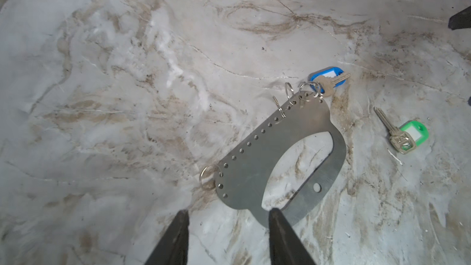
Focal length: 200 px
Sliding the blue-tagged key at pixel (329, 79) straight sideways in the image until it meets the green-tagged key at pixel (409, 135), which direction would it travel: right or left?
Right.
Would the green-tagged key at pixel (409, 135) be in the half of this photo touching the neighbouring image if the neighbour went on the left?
No.
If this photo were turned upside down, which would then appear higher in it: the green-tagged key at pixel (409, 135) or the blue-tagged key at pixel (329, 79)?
The green-tagged key.
